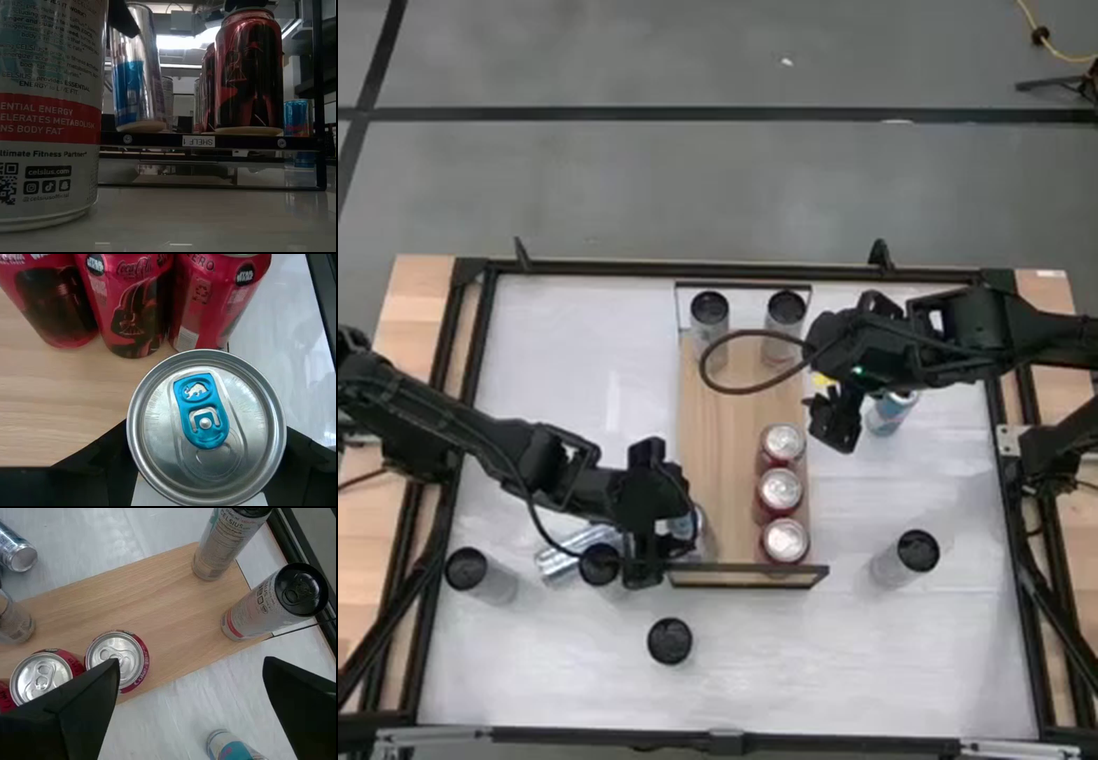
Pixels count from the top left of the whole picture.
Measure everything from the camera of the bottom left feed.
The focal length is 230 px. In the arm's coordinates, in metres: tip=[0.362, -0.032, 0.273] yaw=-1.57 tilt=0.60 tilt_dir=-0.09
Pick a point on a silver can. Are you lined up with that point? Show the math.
Silver can: pixel (13, 550)
Where the gripper would land, going straight down: (166, 683)
Gap right in the picture ≈ -0.235 m
Gap up in the picture ≈ 0.193 m
Picture right, in the arm's axes = (cos(yaw), sin(yaw)) = (cos(-1.57), sin(-1.57)) = (0.001, -1.000)
Picture up, in the arm's axes = (-sin(yaw), cos(yaw)) = (1.000, 0.001)
Move = gap right · picture right + gap up · picture up = -0.235 · (0.001, -1.000) + 0.193 · (1.000, 0.001) = (0.193, 0.235) m
New position = tip + move = (0.362, -0.032) + (0.193, 0.235) = (0.555, 0.203) m
Distance to move = √(0.193² + 0.235²) = 0.304 m
Lined up (within 0.02 m)? 0.304 ≥ 0.02, so no
